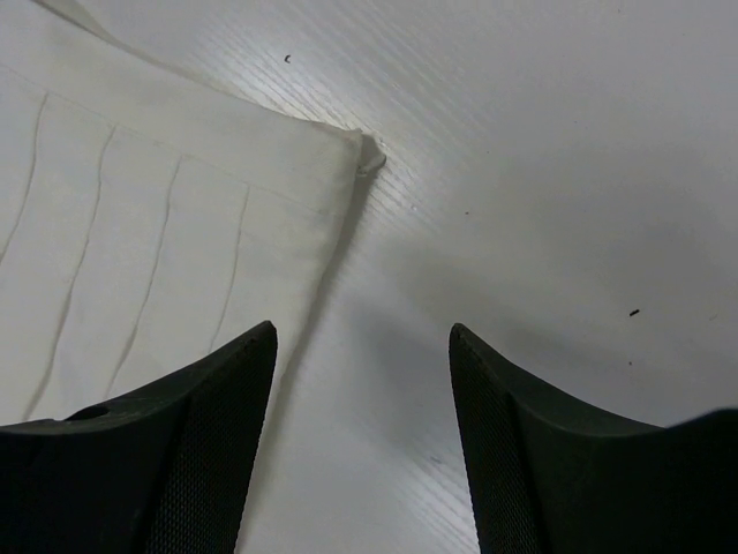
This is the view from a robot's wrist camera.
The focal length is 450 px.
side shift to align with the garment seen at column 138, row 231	Left by 0.107 m
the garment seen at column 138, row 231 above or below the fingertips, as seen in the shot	Above
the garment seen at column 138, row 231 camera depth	0.210 m
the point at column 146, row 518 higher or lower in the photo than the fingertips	Lower
